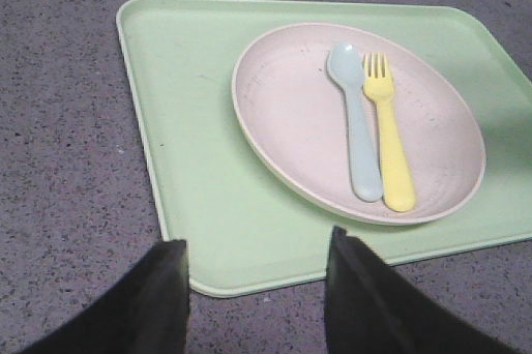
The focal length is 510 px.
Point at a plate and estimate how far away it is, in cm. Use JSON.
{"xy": [288, 100], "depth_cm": 40.6}
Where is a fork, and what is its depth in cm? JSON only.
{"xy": [400, 199], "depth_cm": 36.0}
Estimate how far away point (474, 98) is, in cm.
47.6
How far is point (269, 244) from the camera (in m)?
0.321
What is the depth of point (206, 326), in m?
0.281
